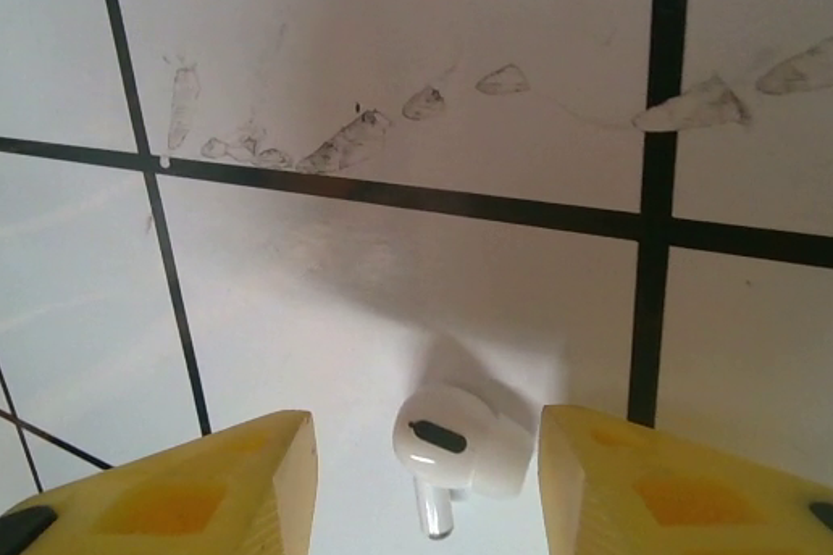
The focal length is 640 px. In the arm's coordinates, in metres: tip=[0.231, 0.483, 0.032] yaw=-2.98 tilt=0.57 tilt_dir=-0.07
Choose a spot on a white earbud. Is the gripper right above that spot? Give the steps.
White earbud: at (451, 439)
Spot straight below the gripper: (464, 397)
Error right in the image ≈ 0.000 m
Error up in the image ≈ -0.006 m
Image right, in the arm's axes = (cos(yaw), sin(yaw)) = (cos(-2.98), sin(-2.98)) = (-0.987, -0.161)
Image up, in the arm's axes = (-sin(yaw), cos(yaw)) = (0.161, -0.987)
Move = error right × image right + error up × image up = 0.000 × (-0.987, -0.161) + (-0.006) × (0.161, -0.987) = (-0.001, 0.006) m
New position = tip + move = (0.231, 0.483) + (-0.001, 0.006) = (0.230, 0.489) m
Length of the move = √((-0.001)² + 0.006²) = 0.006 m
Lined up (within 0.02 m)? 0.006 < 0.02, so yes
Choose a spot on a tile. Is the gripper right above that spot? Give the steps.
Tile: at (5, 52)
Spot straight below the gripper: (464, 397)
Error right in the image ≈ -0.116 m
Error up in the image ≈ 0.050 m
Image right, in the arm's axes = (cos(yaw), sin(yaw)) = (cos(-2.98), sin(-2.98)) = (-0.987, -0.161)
Image up, in the arm's axes = (-sin(yaw), cos(yaw)) = (0.161, -0.987)
Move = error right × image right + error up × image up = -0.116 × (-0.987, -0.161) + 0.050 × (0.161, -0.987) = (0.123, -0.031) m
New position = tip + move = (0.231, 0.483) + (0.123, -0.031) = (0.354, 0.452) m
Length of the move = √(0.123² + (-0.031)²) = 0.127 m
Lined up (within 0.02 m)? 0.127 ≥ 0.02, so no
